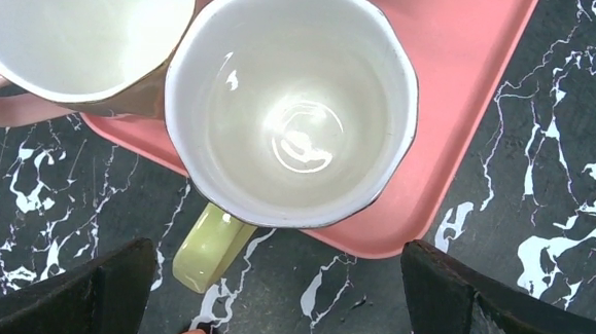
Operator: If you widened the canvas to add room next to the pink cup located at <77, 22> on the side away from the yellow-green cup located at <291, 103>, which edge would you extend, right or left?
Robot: left
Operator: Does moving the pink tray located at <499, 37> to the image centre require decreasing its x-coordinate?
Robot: yes
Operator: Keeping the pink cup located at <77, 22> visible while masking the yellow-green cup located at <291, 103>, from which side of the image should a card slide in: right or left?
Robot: right
